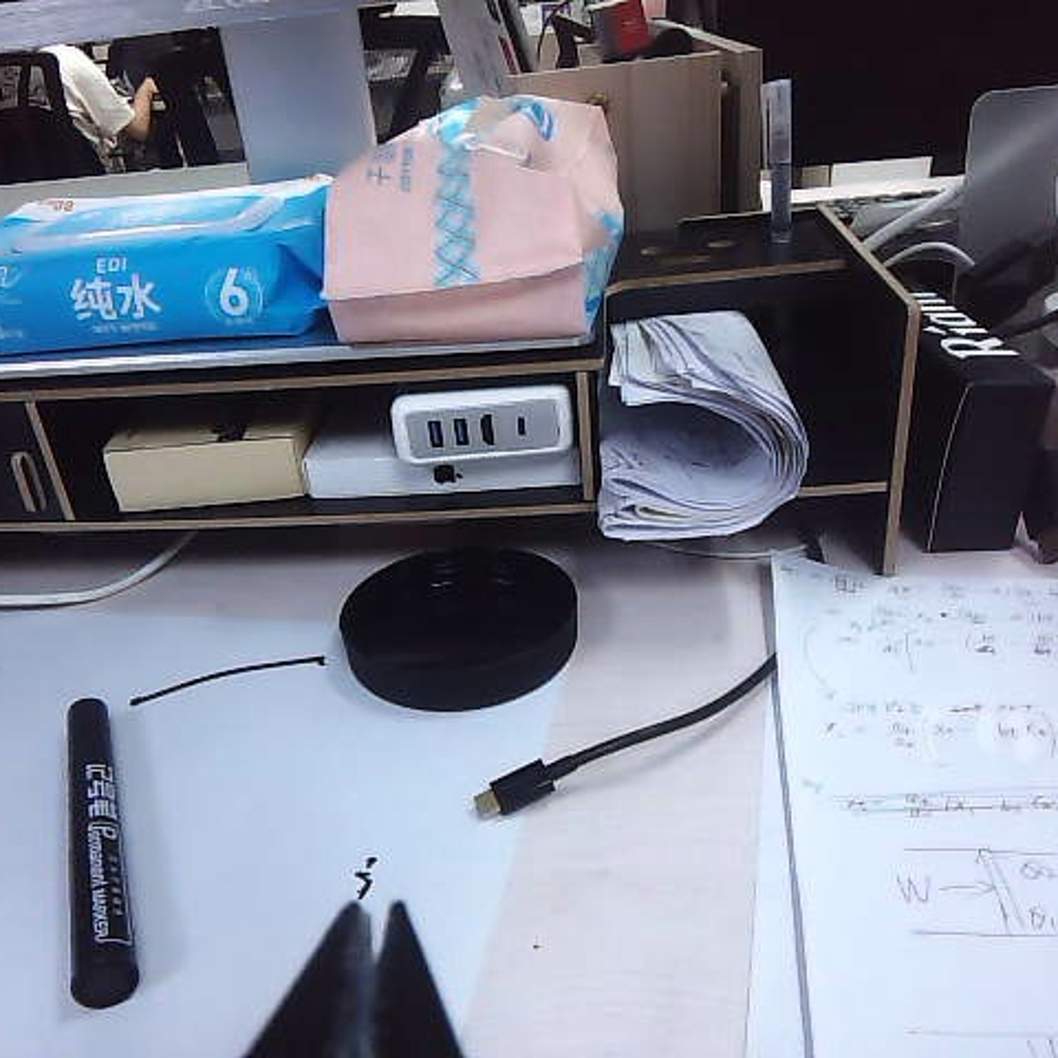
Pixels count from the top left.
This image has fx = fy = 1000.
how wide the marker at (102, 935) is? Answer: 1.6 centimeters
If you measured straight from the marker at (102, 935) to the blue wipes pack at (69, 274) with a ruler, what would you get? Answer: 27.2 centimeters
